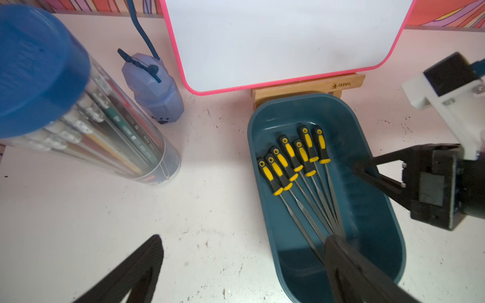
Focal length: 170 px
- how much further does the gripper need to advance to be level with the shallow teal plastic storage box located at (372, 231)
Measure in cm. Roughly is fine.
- About 10cm
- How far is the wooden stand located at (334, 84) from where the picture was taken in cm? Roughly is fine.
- About 27cm
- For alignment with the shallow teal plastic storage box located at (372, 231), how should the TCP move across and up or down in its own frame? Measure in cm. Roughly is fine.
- Right: 19cm and down: 12cm
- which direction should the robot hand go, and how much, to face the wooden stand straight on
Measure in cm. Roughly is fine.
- Right: 15cm and up: 5cm
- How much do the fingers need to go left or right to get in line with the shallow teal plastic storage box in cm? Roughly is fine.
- Right: 19cm
